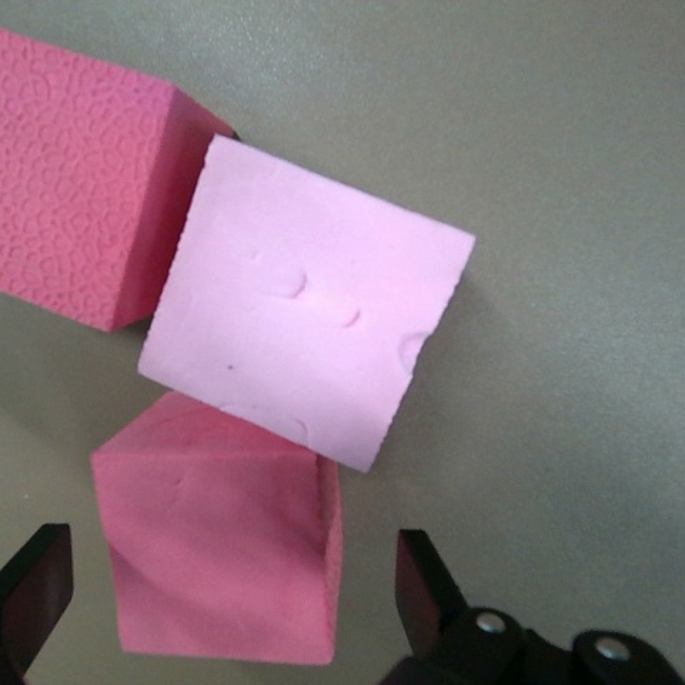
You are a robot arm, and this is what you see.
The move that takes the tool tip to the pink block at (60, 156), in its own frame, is 3.9 cm to the left, 11.0 cm up and 2.6 cm back.
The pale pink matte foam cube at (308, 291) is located 8.6 cm from the end effector's fingertips.
